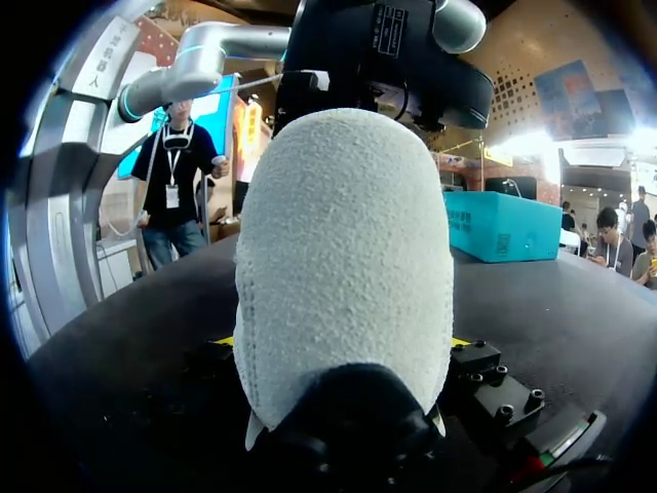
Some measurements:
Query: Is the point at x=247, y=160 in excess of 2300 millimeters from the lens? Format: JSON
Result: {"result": true}
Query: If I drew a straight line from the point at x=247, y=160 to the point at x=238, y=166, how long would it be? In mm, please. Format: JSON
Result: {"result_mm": 353}
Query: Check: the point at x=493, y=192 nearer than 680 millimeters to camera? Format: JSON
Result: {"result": true}
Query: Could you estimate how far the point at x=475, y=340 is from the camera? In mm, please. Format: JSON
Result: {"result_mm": 150}
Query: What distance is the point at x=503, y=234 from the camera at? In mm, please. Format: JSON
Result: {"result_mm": 344}
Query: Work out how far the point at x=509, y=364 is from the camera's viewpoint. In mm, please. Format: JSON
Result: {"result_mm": 112}
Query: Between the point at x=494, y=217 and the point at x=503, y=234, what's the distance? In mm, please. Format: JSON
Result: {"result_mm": 43}
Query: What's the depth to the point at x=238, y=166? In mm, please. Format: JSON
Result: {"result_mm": 3931}
